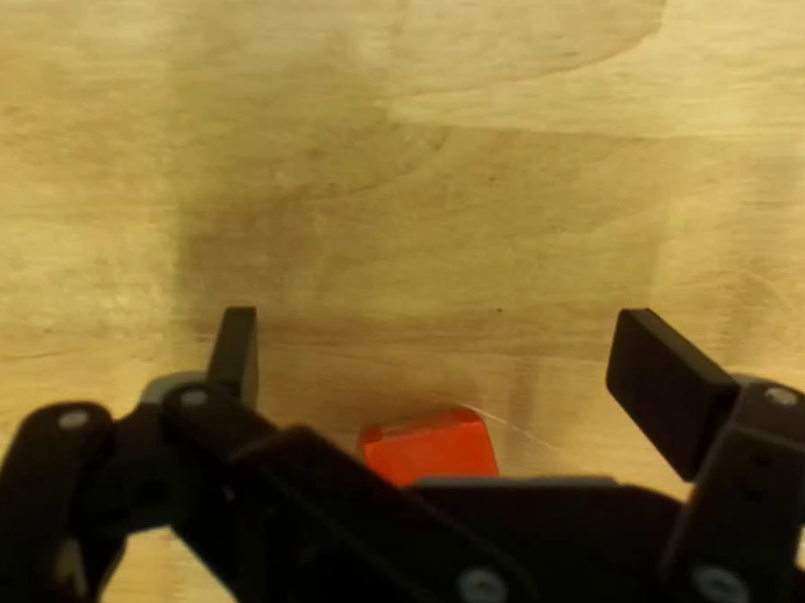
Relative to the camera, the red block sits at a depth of 21.1 cm.
